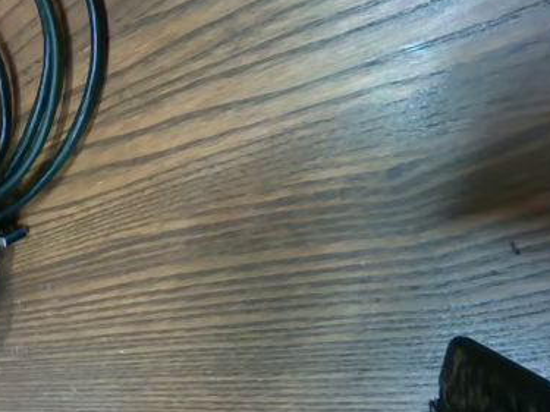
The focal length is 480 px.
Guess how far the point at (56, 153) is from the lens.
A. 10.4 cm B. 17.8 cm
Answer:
B.
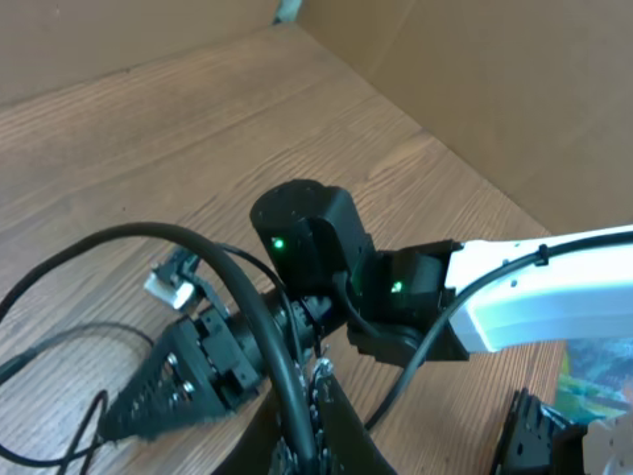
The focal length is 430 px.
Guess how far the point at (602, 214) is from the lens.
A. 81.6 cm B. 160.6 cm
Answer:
A.
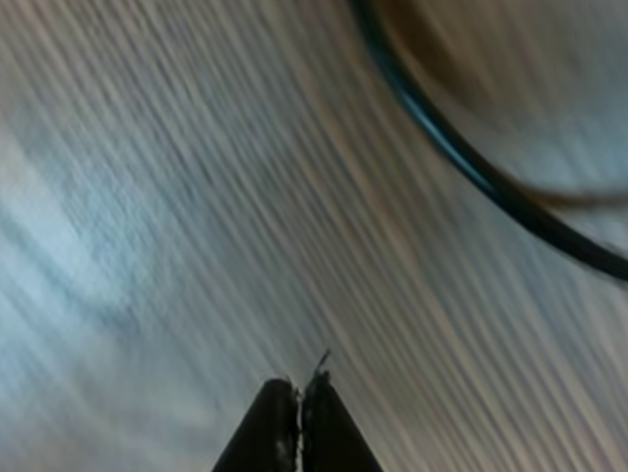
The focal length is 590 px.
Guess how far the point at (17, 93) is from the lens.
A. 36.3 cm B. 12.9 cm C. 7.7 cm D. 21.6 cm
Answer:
B.
